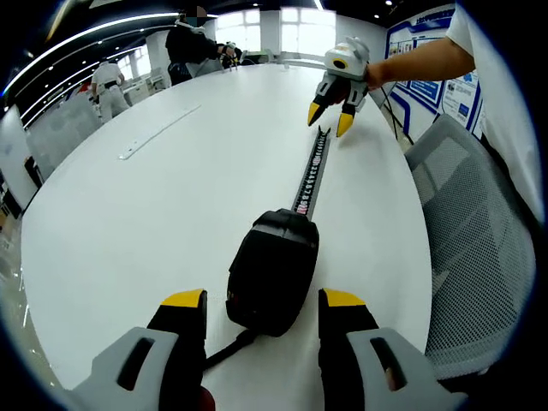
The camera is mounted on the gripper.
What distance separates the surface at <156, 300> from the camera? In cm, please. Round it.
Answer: Roughly 14 centimeters.
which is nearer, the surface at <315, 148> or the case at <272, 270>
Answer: Looks like the case at <272, 270>.
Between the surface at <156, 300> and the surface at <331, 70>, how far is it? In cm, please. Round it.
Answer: About 44 centimeters apart.
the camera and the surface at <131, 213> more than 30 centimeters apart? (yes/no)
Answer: no
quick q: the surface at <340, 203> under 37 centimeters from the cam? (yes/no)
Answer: yes
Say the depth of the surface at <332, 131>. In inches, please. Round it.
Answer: About 14 inches from the camera.
